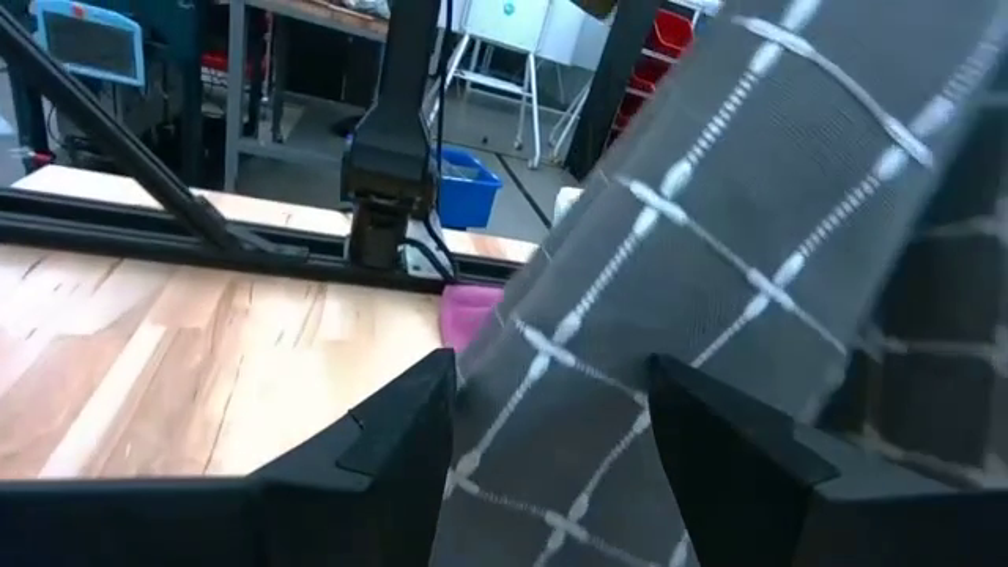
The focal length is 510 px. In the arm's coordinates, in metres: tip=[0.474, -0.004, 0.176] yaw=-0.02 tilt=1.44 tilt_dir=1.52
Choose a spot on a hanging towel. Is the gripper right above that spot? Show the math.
Hanging towel: at (709, 270)
Where the gripper would land: (556, 372)
Gap right in the image ≈ 0.023 m
Gap up in the image ≈ 0.002 m
Image right, in the arm's axes = (cos(yaw), sin(yaw)) = (cos(-0.02), sin(-0.02)) = (1.000, -0.020)
Image up, in the arm's axes = (-sin(yaw), cos(yaw)) = (0.020, 1.000)
Move = gap right · image right + gap up · image up = 0.023 · (1.000, -0.020) + 0.002 · (0.020, 1.000) = (0.023, 0.002) m
Target = tip + move = (0.474, -0.004) + (0.023, 0.002) = (0.497, -0.002) m
Distance to move = √(0.023² + 0.002²) = 0.023 m
Lined up (within 0.02 m)? 0.023 ≥ 0.02, so no
